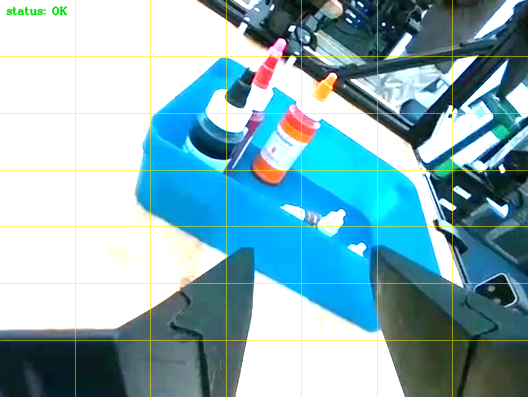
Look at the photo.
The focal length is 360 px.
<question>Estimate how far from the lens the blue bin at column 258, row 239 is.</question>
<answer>25.8 centimeters</answer>
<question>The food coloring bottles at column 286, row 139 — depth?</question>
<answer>33.4 centimeters</answer>
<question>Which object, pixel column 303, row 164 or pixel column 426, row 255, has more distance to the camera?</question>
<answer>pixel column 303, row 164</answer>
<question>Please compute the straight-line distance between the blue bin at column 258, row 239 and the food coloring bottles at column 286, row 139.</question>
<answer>11.7 centimeters</answer>
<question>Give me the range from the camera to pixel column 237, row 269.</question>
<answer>8.8 centimeters</answer>
